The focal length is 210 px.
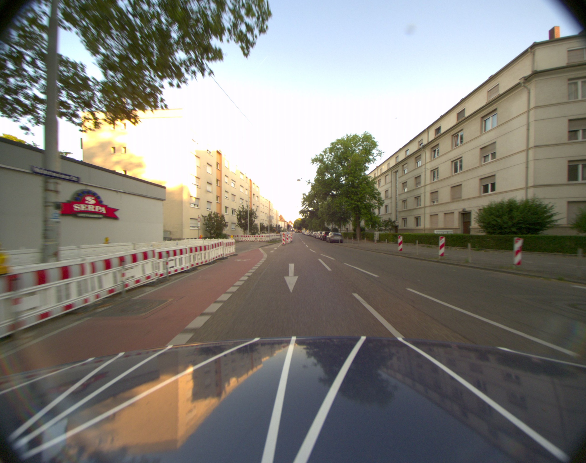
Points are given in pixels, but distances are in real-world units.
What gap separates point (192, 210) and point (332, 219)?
2729 centimetres

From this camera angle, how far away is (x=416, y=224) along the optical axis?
31.5 metres

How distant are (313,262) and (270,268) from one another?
2475mm

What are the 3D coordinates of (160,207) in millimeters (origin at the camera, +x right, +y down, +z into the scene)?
(-8512, -1687, 13121)

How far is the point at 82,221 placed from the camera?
869 centimetres

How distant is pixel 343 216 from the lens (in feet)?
144

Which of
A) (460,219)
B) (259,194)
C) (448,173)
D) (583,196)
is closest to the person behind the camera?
(583,196)

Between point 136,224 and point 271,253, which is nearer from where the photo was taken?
point 136,224

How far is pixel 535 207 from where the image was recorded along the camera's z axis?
13383 mm

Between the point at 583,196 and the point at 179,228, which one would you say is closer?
the point at 583,196

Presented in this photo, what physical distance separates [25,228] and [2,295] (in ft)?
21.1

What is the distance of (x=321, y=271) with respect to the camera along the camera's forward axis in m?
8.54

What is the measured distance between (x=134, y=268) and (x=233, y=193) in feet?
117

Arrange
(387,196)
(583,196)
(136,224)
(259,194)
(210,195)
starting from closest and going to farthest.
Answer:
(136,224), (583,196), (210,195), (387,196), (259,194)

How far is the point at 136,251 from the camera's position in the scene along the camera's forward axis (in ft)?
29.0

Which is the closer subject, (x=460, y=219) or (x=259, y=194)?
(x=460, y=219)

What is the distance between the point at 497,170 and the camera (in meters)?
18.6

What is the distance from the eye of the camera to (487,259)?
11.4 m

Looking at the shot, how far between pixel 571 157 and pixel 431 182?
12892 millimetres

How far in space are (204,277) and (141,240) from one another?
21.0ft

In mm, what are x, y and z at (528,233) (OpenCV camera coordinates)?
(15649, 10, 13711)

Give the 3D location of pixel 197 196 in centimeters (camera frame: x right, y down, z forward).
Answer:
(-1263, -483, 2694)

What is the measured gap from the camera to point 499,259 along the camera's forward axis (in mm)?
11181
